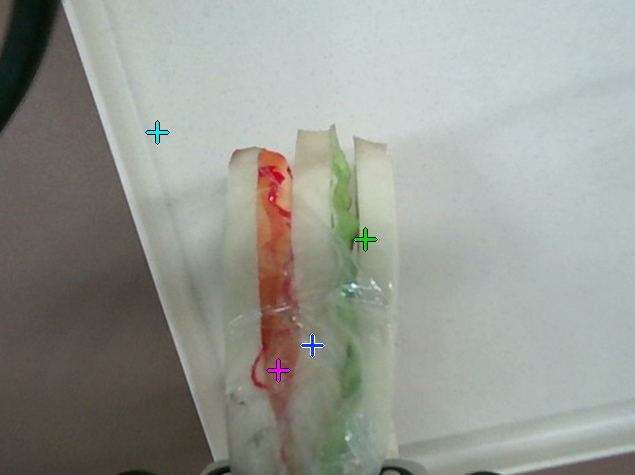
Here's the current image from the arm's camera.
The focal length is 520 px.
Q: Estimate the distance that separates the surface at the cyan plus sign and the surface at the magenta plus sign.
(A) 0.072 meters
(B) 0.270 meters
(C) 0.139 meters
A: (C)
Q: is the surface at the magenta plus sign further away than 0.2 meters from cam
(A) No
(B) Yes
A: (A)
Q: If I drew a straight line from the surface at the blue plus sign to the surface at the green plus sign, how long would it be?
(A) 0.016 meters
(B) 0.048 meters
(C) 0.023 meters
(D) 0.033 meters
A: (D)
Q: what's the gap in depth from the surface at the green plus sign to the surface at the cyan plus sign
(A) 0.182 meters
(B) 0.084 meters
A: (B)
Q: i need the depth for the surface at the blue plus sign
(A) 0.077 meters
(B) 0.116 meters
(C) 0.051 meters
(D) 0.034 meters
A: (B)
